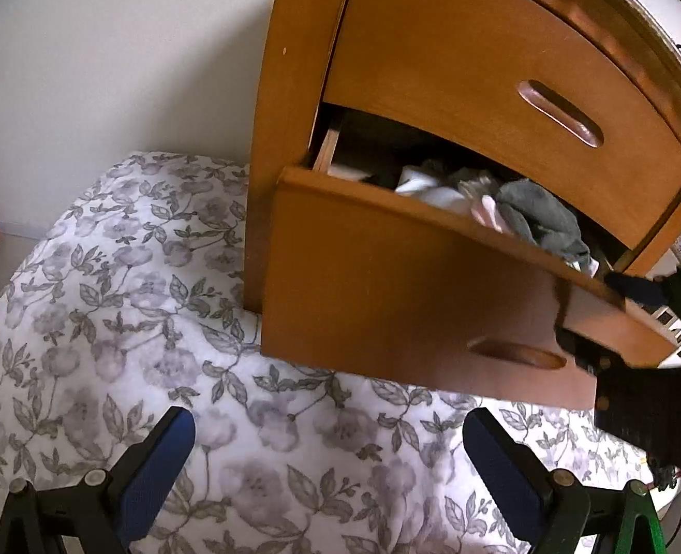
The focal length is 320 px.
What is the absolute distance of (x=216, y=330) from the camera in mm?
363

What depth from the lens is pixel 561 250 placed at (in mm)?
221

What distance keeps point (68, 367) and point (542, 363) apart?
0.501 meters

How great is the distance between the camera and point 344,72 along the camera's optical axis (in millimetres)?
200

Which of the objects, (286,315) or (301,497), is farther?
(301,497)

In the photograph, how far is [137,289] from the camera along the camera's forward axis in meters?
0.371

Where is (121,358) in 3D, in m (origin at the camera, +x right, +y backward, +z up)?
(-0.261, -0.304, -0.088)

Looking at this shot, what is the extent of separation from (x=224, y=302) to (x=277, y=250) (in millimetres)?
260

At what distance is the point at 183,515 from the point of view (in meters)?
0.215

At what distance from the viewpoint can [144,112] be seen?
0.555 m

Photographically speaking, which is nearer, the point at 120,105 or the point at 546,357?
the point at 546,357

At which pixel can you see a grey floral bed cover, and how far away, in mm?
[121,300], 353 mm

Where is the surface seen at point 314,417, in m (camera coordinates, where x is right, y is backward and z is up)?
(-0.028, -0.323, -0.153)

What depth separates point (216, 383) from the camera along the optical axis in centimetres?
32.0

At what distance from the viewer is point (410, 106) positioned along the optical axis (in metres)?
0.214

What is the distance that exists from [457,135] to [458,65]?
60 millimetres

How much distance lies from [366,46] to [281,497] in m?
0.397
